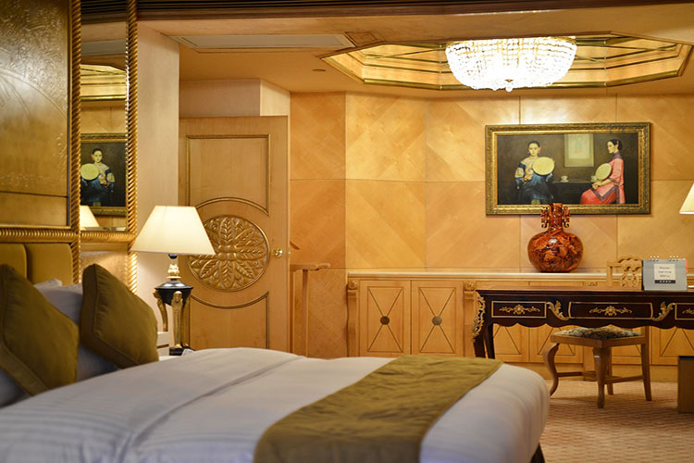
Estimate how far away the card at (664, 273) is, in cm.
612.7
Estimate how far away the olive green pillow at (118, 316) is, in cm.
385.2
